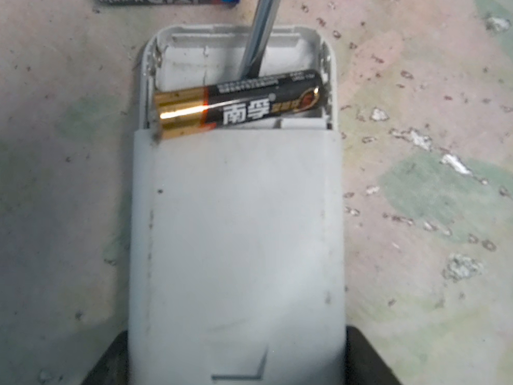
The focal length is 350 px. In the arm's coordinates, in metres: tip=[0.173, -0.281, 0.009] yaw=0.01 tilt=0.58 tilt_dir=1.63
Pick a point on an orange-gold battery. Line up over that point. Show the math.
Orange-gold battery: pixel (192, 110)
Where the gripper would land: (232, 345)
Gap right in the picture ≈ -0.008 m
Gap up in the picture ≈ 0.056 m
Picture right, in the arm's axes = (cos(yaw), sin(yaw)) = (cos(0.01), sin(0.01)) = (1.000, 0.010)
Picture up, in the arm's axes = (-sin(yaw), cos(yaw)) = (-0.010, 1.000)
Move = gap right × picture right + gap up × picture up = -0.008 × (1.000, 0.010) + 0.056 × (-0.010, 1.000) = (-0.009, 0.056) m
Target = tip + move = (0.173, -0.281) + (-0.009, 0.056) = (0.164, -0.225) m
Length of the move = √((-0.009)² + 0.056²) = 0.057 m
Lined up to begin with (within 0.02 m)? 0.057 ≥ 0.02, so no
